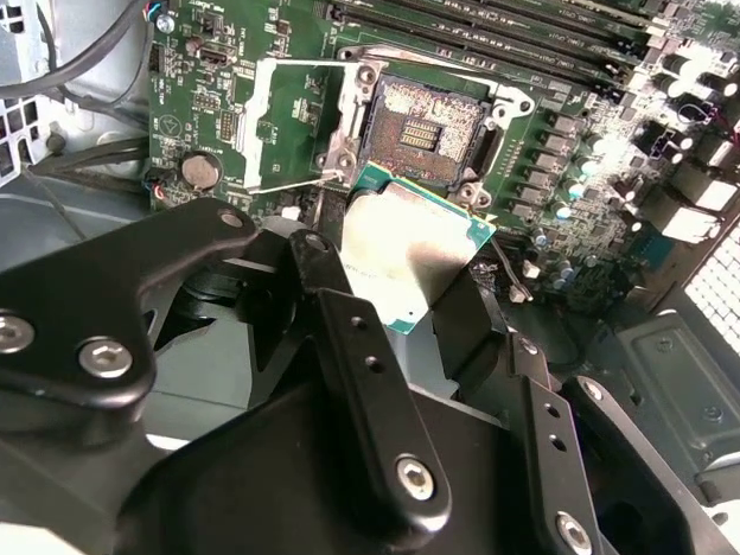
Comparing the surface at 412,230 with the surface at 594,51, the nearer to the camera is the surface at 412,230.
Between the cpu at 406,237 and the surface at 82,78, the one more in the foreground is the cpu at 406,237.
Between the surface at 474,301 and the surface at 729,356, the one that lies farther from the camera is the surface at 729,356.
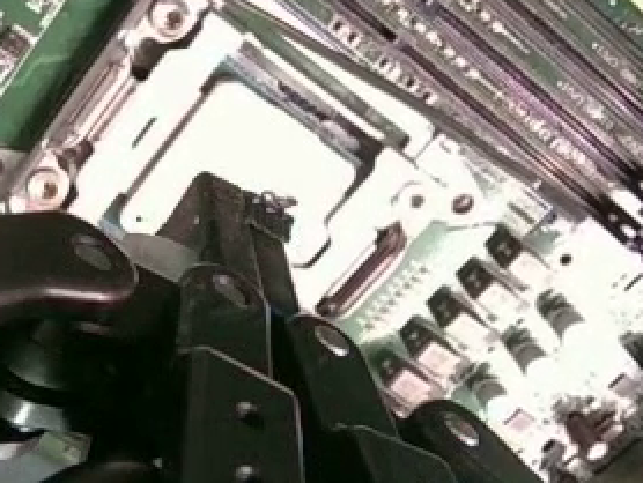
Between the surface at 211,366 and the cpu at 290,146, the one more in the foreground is the surface at 211,366.
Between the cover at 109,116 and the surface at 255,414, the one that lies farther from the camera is the cover at 109,116.
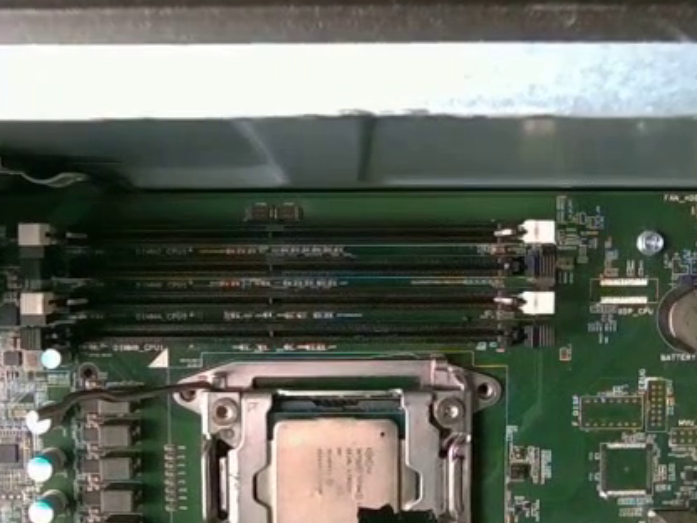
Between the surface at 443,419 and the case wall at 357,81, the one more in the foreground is the case wall at 357,81.
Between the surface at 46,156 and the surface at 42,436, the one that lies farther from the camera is the surface at 42,436.
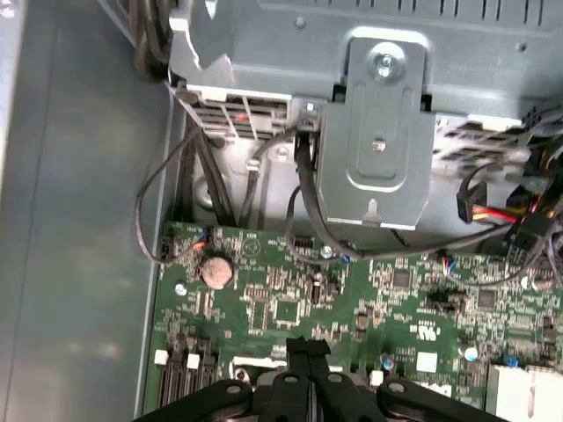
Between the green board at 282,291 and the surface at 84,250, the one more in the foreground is the surface at 84,250.
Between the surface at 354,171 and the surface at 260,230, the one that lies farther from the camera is the surface at 260,230.
